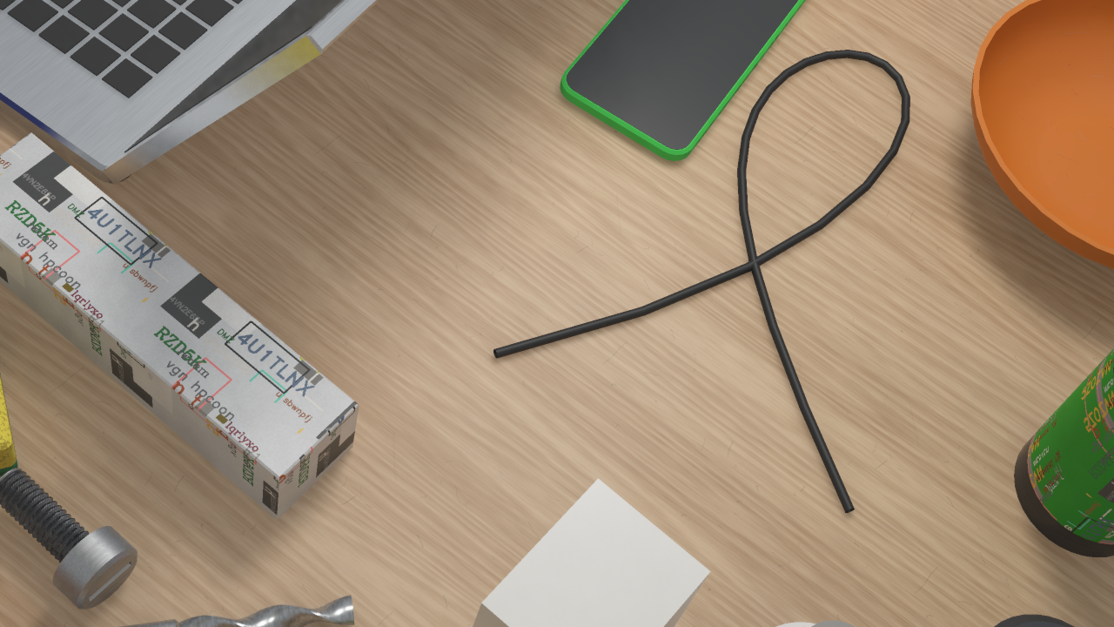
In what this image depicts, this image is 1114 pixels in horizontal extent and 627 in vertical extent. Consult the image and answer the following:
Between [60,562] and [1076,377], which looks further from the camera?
[1076,377]

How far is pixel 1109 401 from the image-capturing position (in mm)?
668

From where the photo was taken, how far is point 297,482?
0.667 m

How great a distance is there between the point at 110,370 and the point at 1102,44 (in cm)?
52.9

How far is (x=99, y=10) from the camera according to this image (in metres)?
0.779

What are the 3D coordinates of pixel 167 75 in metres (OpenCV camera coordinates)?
(-0.180, -0.110, 0.768)

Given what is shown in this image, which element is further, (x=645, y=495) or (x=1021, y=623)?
(x=645, y=495)

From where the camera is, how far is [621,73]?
820mm

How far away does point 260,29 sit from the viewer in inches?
31.14

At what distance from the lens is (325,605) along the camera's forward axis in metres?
0.657

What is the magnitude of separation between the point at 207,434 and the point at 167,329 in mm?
45

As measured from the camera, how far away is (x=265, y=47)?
0.659 meters

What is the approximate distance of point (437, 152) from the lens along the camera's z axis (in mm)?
787

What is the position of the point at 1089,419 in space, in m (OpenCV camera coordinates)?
(0.218, 0.043, 0.683)

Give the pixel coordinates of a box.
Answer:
[167,332]

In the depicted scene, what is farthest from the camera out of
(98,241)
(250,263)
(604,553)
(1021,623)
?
(250,263)

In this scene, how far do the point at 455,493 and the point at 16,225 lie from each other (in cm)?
21.1

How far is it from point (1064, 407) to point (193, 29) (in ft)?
1.415
